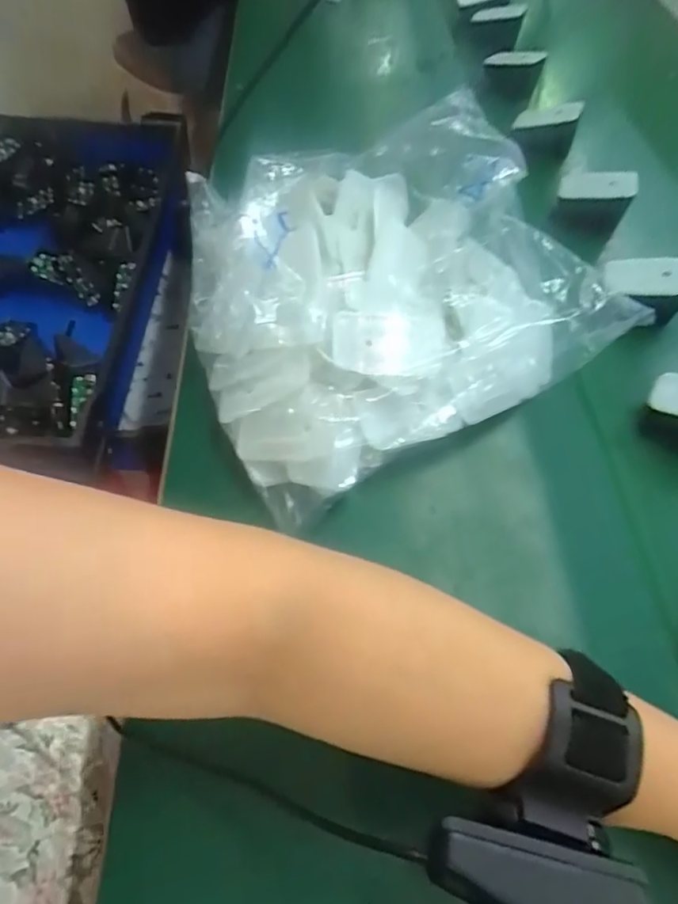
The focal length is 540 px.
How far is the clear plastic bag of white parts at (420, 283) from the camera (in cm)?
37.2
